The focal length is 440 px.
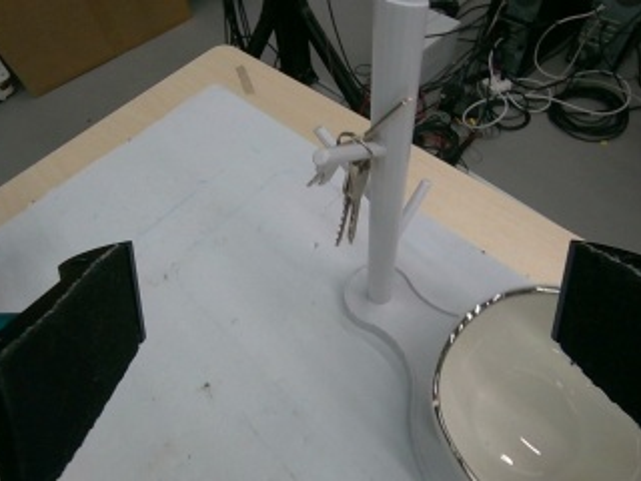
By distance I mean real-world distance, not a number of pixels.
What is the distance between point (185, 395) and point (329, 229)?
0.19 m

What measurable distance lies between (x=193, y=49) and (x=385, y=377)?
1.75 m

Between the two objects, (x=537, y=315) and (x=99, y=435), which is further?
(x=99, y=435)

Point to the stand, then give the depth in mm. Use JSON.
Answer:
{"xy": [391, 151], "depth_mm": 207}

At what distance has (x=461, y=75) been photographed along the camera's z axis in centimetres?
145.8

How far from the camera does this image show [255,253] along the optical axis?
0.41 metres

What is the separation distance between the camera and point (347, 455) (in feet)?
1.02

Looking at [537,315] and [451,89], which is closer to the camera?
[537,315]

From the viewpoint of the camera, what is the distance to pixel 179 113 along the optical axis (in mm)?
532

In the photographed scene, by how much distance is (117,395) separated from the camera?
34.5 centimetres

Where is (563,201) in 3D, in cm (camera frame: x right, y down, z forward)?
(66.2, -10.6, 121.5)

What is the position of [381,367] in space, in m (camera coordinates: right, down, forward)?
(0.047, 0.099, 0.342)

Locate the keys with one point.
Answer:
(351,197)

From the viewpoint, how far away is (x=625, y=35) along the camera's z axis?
52.63 inches

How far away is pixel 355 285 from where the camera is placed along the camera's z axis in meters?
0.37

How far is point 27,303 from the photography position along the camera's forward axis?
39.9cm

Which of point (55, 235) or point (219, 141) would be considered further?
point (219, 141)

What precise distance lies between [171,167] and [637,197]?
124.9cm

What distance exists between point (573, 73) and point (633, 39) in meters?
0.17
